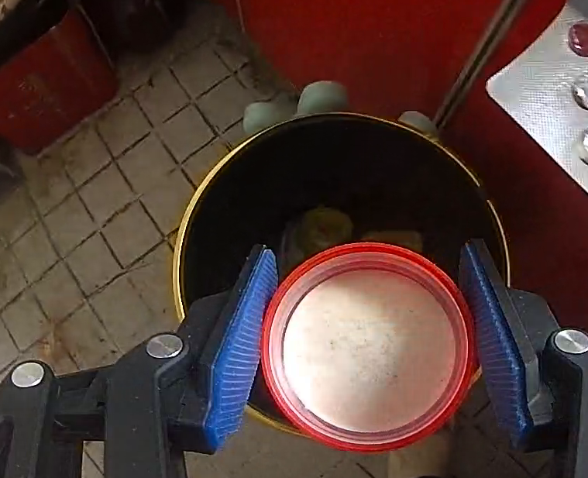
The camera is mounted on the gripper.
Given the surface at x=87, y=298 and the surface at x=519, y=411, return the one closer to the camera.
Answer:
the surface at x=519, y=411
Work out how far the surface at x=210, y=63 is from the camera's viewpoint. A rough figure will do.
Answer:
~923 mm
Depth of the surface at x=538, y=225 from the viewer? A rough figure will do.
Answer:
~431 mm
Measure the straight-line distance from the surface at x=489, y=3 to the surface at x=87, y=298. A rough figure will do.
Answer:
~821 mm
Which is farther away in this picture, the surface at x=489, y=3 or the surface at x=125, y=104?
Answer:
the surface at x=125, y=104
